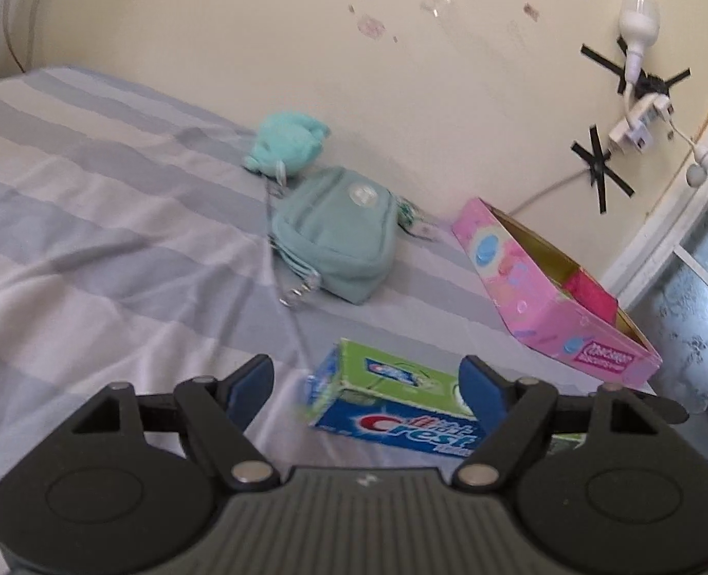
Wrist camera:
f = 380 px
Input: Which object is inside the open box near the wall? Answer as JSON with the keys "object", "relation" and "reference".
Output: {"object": "red item", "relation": "in", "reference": "open pink box"}
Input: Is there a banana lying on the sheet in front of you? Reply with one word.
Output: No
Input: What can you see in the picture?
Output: A black gripper is in front of a toothpaste box on a striped sheet, with a small teal pouch, a rounded teal item and an open pink box further back near a wall.
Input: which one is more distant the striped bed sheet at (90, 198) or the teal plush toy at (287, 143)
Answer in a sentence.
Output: That would be the teal plush toy.
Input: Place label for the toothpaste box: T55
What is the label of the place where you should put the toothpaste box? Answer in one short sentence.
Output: The toothpaste box should go to T55.
